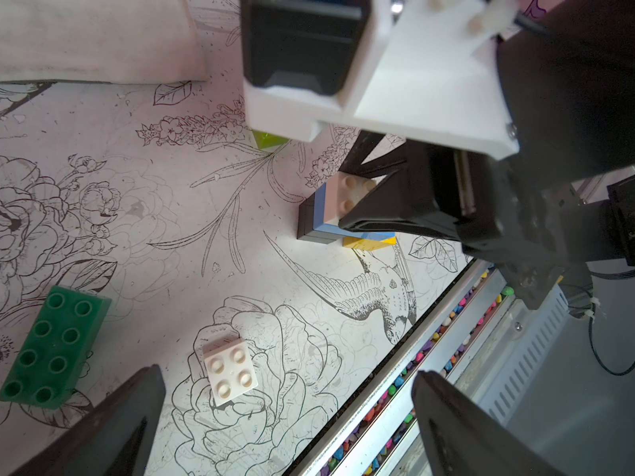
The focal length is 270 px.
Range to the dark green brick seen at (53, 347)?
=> Its depth is about 0.148 metres.
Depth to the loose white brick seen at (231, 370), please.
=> 0.187 metres or so.
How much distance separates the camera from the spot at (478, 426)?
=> I'd estimate 0.071 metres.
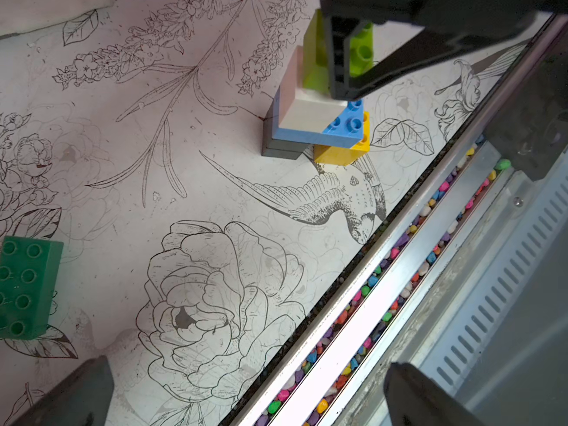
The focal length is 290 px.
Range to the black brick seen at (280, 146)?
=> Its depth is about 0.235 metres.
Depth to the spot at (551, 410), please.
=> 0.288 metres or so.
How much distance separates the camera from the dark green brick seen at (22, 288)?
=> I'd estimate 0.179 metres.
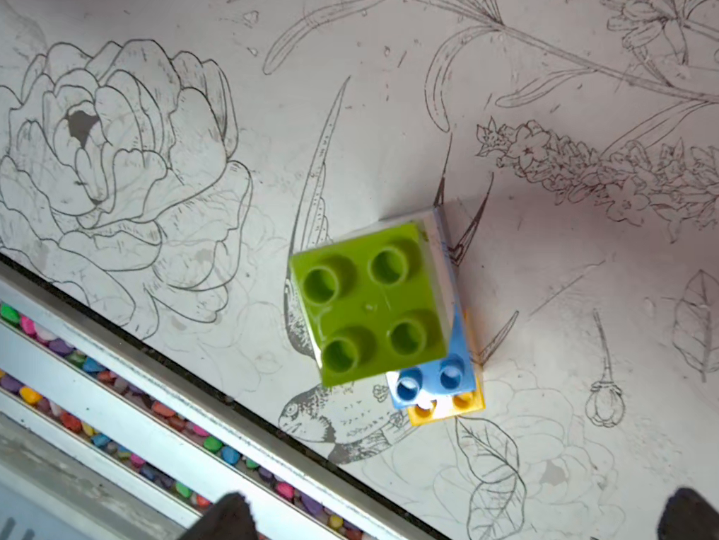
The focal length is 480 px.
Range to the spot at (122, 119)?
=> Its depth is about 0.251 metres.
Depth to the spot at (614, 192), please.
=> 0.201 metres or so.
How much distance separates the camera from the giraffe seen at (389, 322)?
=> I'd estimate 0.113 metres.
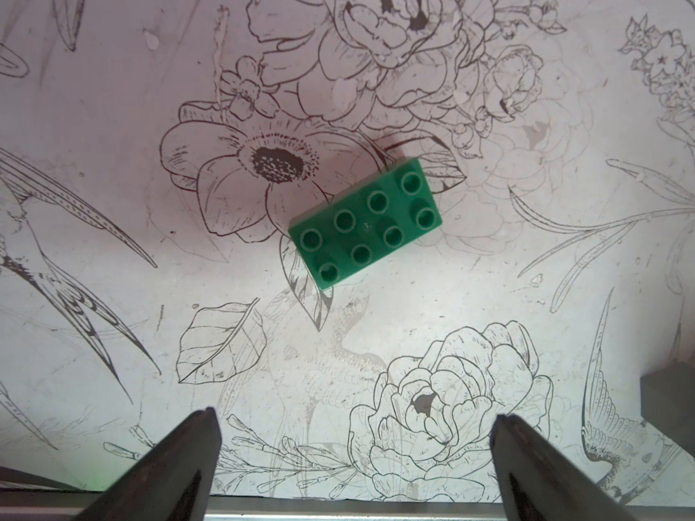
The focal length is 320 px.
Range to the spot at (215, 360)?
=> Its depth is about 0.173 metres.
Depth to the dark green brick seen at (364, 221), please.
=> 0.139 metres or so.
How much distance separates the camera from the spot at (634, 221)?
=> I'd estimate 0.176 metres.
